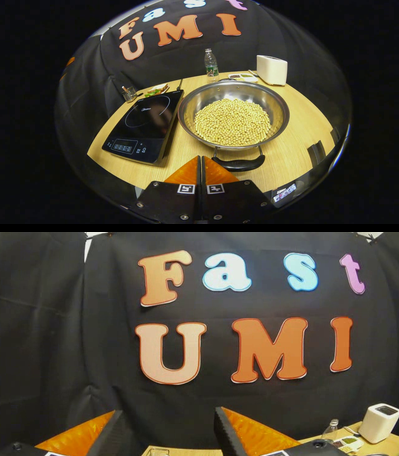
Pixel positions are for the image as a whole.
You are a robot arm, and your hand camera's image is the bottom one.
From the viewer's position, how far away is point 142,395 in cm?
84.0

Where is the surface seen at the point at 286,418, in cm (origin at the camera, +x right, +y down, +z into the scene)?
(42.8, 40.1, 79.3)

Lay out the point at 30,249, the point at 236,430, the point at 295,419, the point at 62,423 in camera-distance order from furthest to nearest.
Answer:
1. the point at 295,419
2. the point at 62,423
3. the point at 30,249
4. the point at 236,430

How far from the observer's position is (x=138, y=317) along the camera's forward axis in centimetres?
84.9

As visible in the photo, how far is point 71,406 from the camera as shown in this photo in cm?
65.6

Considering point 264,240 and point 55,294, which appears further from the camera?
point 264,240

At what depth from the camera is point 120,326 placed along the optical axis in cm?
85.7

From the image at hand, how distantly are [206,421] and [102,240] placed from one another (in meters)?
1.24

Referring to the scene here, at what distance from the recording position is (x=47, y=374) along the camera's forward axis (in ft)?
1.77

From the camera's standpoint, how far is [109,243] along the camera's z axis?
0.88 metres

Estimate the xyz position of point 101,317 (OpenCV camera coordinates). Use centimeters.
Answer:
(-48.3, -14.5, 85.1)

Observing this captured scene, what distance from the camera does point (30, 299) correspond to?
1.497 ft

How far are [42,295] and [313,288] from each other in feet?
3.92

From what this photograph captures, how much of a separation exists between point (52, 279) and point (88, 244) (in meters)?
0.48

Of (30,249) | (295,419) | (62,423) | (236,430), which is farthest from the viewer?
(295,419)

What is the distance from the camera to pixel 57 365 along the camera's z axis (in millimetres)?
603

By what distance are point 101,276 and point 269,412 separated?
113.3 centimetres

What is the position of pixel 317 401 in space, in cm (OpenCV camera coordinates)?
(59.6, 33.2, 78.9)

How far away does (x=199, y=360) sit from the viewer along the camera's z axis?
2.685 ft

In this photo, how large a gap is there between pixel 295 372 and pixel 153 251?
970 mm

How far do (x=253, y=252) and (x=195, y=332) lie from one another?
1.794ft

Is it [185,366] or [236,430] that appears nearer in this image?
[236,430]
